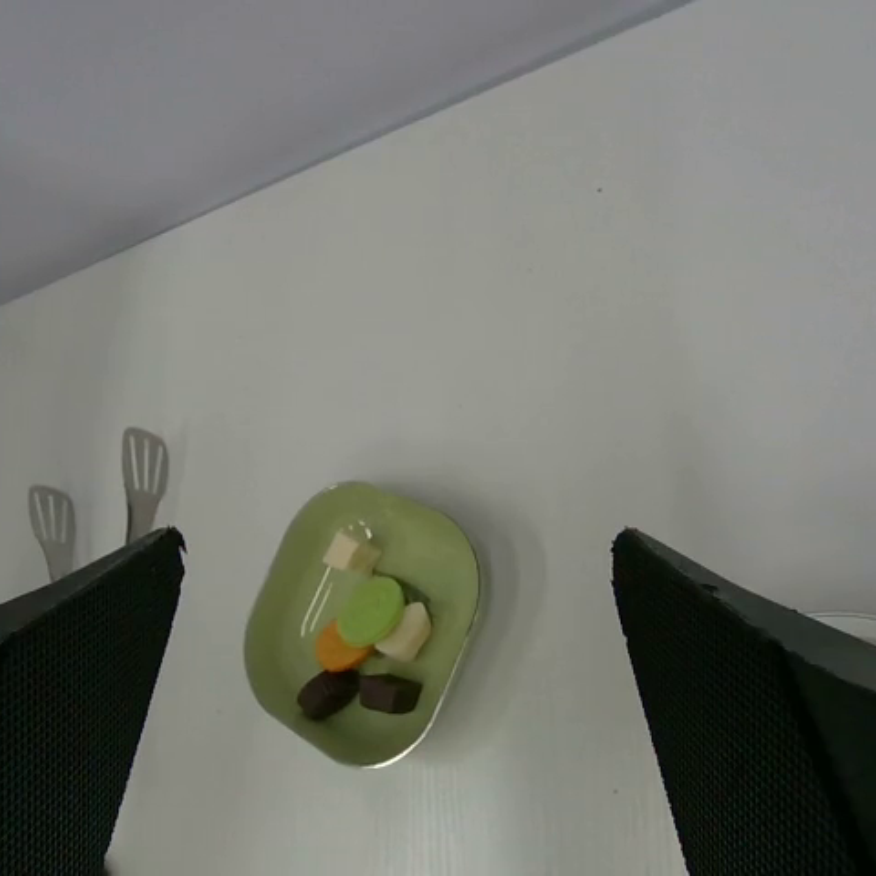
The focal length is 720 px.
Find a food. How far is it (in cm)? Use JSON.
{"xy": [400, 646], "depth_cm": 38.8}
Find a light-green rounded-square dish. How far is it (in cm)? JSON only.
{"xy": [429, 555], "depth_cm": 41.8}
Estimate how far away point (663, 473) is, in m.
0.369
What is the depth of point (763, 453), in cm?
34.7
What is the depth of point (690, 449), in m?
0.366
